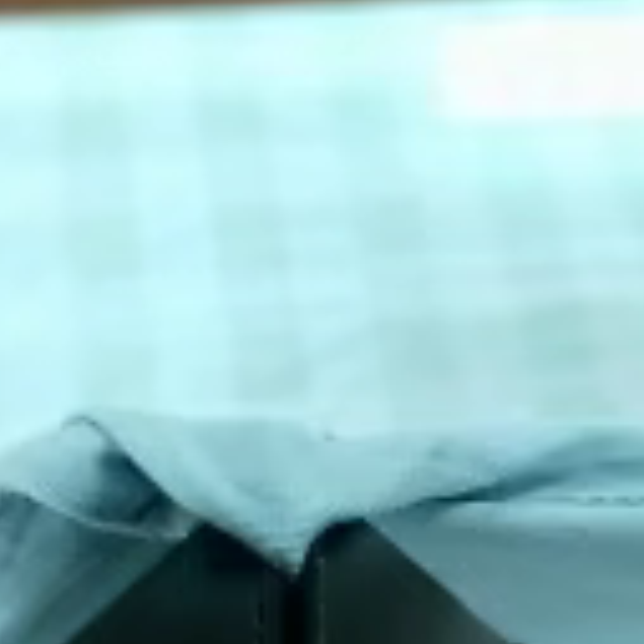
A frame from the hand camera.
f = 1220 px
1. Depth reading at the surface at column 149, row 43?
It's about 69.4 centimetres away.
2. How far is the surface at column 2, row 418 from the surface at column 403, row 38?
They're about 32.1 centimetres apart.
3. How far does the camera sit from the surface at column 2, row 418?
It's about 58.6 centimetres away.
